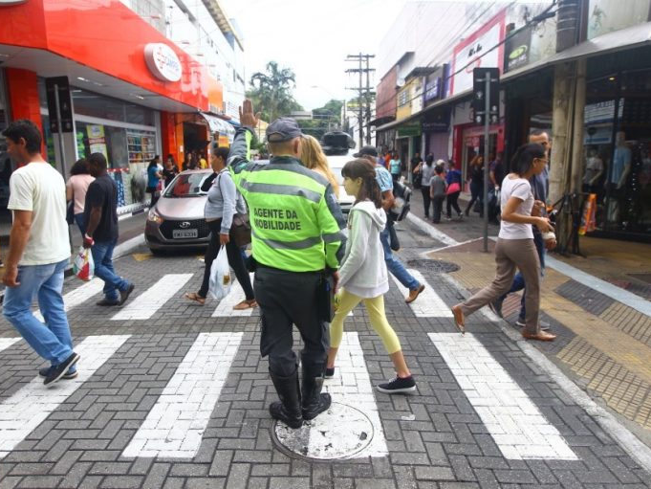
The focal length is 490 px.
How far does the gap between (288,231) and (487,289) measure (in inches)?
112

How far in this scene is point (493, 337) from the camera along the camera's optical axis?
16.8 ft

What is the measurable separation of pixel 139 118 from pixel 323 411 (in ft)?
55.2

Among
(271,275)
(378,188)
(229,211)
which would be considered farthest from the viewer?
(229,211)

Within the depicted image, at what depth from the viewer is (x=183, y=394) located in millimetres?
3804

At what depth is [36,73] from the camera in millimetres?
10538

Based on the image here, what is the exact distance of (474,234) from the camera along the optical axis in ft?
37.3

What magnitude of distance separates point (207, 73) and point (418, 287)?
62.3 feet

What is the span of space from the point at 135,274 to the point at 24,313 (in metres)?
4.35

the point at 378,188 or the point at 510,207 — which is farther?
the point at 510,207

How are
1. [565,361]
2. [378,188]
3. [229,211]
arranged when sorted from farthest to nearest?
[229,211]
[565,361]
[378,188]

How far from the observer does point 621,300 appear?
20.9ft

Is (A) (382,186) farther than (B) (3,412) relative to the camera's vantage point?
Yes

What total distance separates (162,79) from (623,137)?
39.0 feet

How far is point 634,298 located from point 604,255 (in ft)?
9.01

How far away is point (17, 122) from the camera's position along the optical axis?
3.71 metres

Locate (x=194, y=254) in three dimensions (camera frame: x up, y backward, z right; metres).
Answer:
(-0.19, -9.59, -2.56)

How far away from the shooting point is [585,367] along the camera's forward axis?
172 inches

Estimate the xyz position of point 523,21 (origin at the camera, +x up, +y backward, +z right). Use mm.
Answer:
(5868, -13169, 5207)

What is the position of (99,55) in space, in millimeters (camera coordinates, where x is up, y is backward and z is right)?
(3937, -10198, -4718)

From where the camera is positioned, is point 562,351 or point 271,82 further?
point 271,82

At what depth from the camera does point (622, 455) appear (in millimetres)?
3090

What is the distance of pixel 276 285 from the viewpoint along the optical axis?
3043mm
